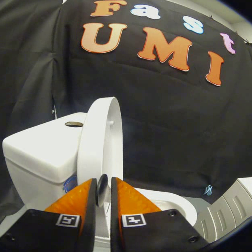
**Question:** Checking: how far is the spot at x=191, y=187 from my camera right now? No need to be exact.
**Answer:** 1242mm.

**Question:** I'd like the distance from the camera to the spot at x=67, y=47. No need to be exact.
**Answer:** 875mm.

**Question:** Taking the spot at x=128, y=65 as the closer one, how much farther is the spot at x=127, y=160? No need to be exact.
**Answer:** 319mm.

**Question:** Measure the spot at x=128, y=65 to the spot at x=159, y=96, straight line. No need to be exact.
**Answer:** 360mm.

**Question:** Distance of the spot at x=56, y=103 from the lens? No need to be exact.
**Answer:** 997mm.

